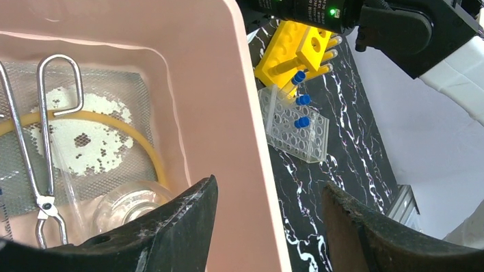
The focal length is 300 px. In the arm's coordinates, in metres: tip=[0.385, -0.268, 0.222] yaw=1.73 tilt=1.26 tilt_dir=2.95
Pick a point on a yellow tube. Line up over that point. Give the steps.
Yellow tube: pixel (2, 128)
Where the gripper would land: (141, 196)
Error right in the picture ≈ -0.097 m
Error up in the picture ≈ 0.045 m
Picture right, in the arm's axes = (cos(yaw), sin(yaw)) = (cos(1.73), sin(1.73)) = (-0.159, 0.987)
Picture up, in the arm's axes = (-sin(yaw), cos(yaw)) = (-0.987, -0.159)
Move = error right · picture right + error up · picture up = -0.097 · (-0.159, 0.987) + 0.045 · (-0.987, -0.159) = (-0.029, -0.103) m
New position = tip + move = (0.385, -0.268) + (-0.029, -0.103) = (0.356, -0.371) m
Length of the move = √((-0.029)² + (-0.103)²) = 0.107 m
Lined up before the move (within 0.02 m)? 0.107 ≥ 0.02, so no
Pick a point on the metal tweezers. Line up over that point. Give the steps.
Metal tweezers: pixel (44, 198)
Where the gripper would land: (141, 196)
Error right in the picture ≈ -0.065 m
Error up in the picture ≈ -0.004 m
Picture right, in the arm's axes = (cos(yaw), sin(yaw)) = (cos(1.73), sin(1.73)) = (-0.159, 0.987)
Picture up, in the arm's axes = (-sin(yaw), cos(yaw)) = (-0.987, -0.159)
Move = error right · picture right + error up · picture up = -0.065 · (-0.159, 0.987) + (-0.004) · (-0.987, -0.159) = (0.014, -0.064) m
New position = tip + move = (0.385, -0.268) + (0.014, -0.064) = (0.399, -0.332) m
Length of the move = √(0.014² + (-0.064)²) = 0.066 m
Lined up before the move (within 0.02 m)? 0.066 ≥ 0.02, so no
